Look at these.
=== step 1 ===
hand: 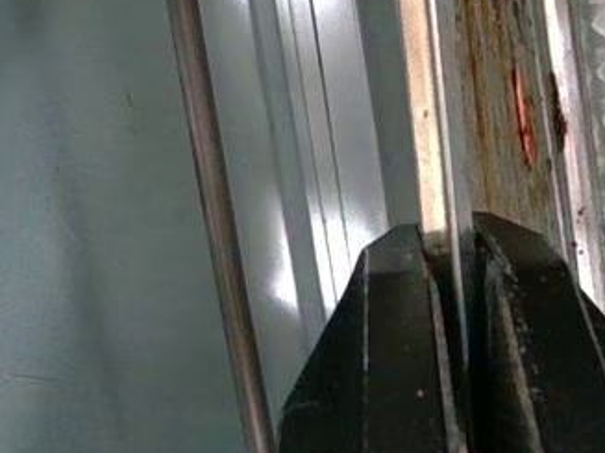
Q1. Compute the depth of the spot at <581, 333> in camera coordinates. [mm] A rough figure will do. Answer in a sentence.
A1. The depth is 68 millimetres.

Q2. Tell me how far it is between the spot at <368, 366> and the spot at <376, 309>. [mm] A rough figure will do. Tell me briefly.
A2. About 7 millimetres apart.

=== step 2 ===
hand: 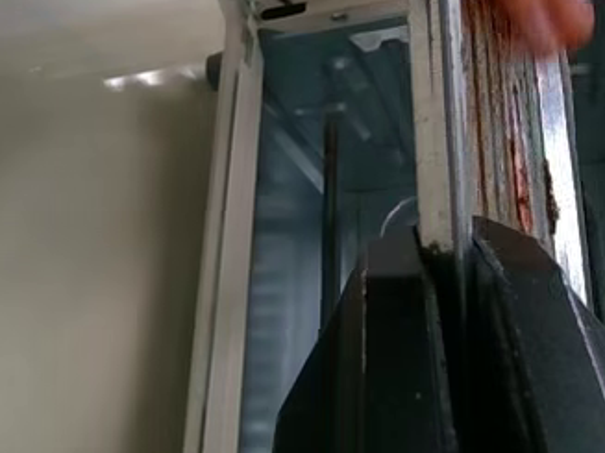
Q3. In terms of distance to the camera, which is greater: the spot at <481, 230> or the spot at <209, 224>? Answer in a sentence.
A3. The spot at <209, 224>, it's more distant.

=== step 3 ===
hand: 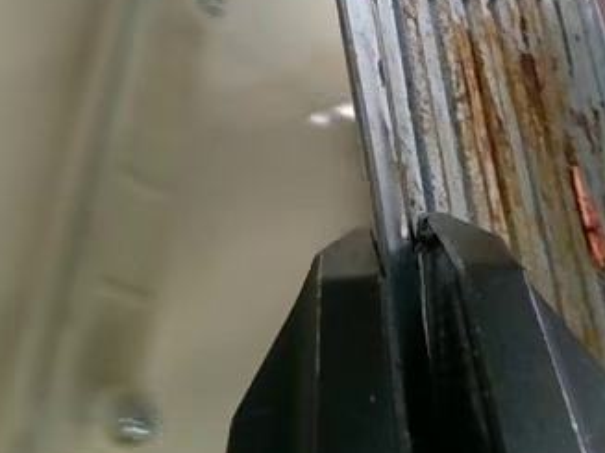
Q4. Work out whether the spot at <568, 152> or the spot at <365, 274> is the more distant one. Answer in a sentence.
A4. That's the spot at <568, 152>.

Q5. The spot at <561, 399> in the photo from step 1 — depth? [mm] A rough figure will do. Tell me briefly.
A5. Estimated at 63 millimetres.

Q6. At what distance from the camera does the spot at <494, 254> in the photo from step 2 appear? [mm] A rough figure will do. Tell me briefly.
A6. About 76 millimetres from the camera.

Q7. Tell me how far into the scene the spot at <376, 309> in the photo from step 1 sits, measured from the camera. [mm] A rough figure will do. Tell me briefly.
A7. Looks like 72 millimetres.

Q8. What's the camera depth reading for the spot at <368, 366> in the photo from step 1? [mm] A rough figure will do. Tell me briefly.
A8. Estimated at 67 millimetres.

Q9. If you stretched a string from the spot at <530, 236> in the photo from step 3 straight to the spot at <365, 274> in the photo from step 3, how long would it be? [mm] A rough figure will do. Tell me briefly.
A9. ~64 millimetres

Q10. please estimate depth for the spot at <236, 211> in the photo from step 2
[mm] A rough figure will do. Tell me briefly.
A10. Looks like 261 millimetres.

